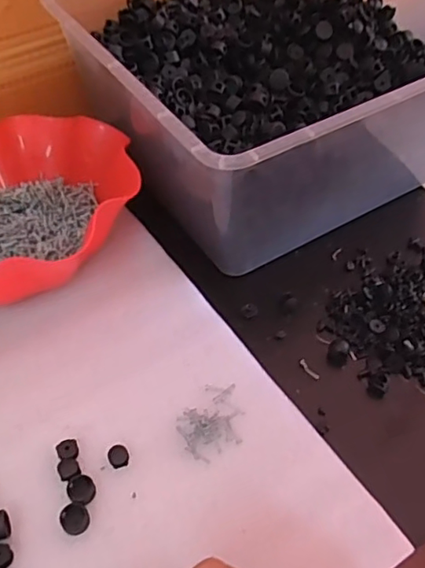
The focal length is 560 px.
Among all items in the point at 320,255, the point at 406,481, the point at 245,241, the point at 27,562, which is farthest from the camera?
the point at 320,255

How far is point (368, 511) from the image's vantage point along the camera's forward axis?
1.101 feet

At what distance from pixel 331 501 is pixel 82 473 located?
6.28 inches

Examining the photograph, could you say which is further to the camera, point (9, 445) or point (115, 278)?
point (115, 278)

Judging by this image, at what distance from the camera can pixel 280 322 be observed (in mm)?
448

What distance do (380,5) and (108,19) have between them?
26.0 cm

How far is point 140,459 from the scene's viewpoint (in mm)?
367

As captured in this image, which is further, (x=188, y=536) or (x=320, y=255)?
(x=320, y=255)

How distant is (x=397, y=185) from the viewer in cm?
52.4

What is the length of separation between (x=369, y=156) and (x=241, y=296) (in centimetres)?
15.3

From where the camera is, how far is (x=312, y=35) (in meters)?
0.54

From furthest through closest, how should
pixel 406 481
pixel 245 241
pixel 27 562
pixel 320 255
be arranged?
pixel 320 255 → pixel 245 241 → pixel 406 481 → pixel 27 562

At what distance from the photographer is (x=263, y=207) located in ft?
1.37

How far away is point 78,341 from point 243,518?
18.3 cm

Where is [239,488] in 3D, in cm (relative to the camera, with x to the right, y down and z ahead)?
(1.7, 12.9, 34.9)

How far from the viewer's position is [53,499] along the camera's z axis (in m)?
0.35

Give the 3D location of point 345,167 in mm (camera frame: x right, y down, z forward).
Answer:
(104, -90, 444)

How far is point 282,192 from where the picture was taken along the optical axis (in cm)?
41.8

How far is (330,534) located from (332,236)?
271 mm

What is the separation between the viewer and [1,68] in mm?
558

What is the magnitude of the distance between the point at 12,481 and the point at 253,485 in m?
0.15

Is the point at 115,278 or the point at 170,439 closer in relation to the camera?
the point at 170,439

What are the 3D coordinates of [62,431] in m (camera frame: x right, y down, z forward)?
(-0.102, 0.101, 0.381)
